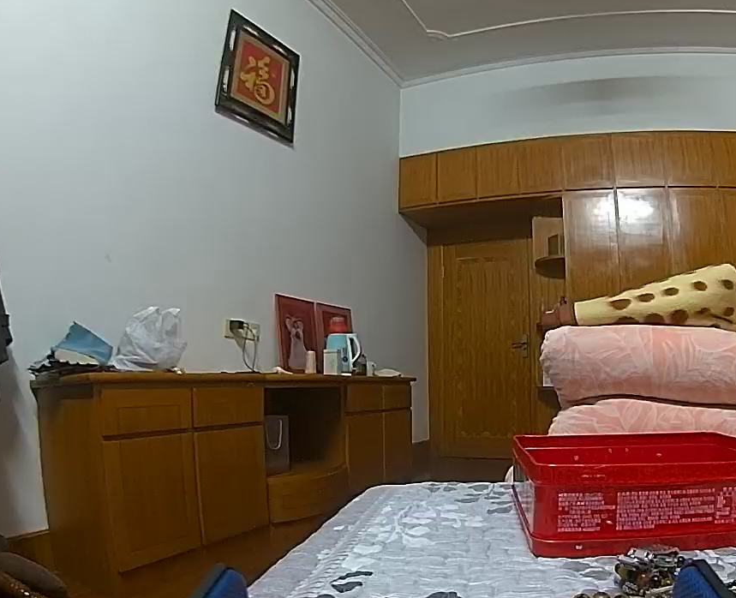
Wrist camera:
Prompt: is the wooden cabinet seen at x=222, y=449 nearer to camera compared to the open red tin box seen at x=663, y=496
Return a boolean.
Response: False

Prompt: is the spot at x=373, y=104 nearer to camera compared to the spot at x=253, y=223
Return a boolean.
Response: False

Prompt: is the spot at x=28, y=426 nearer to camera compared to the spot at x=581, y=147
Return a boolean.
Response: True

Prompt: is the spot at x=287, y=136 nearer to camera compared to the spot at x=616, y=501
Return a boolean.
Response: False

Prompt: If I'm looking through this camera, how far away is the spot at x=323, y=276? In meters, please. Reply in plain English.
Response: The spot at x=323, y=276 sits 3.3m from the camera.

Prompt: Estimate, in the real 3D scene, the distance from the open red tin box seen at x=663, y=496 to the wooden cabinet seen at x=222, y=449. In meters, please. Reply in plain English.
Response: The 3D distance between the open red tin box seen at x=663, y=496 and the wooden cabinet seen at x=222, y=449 comes to 1.7m.

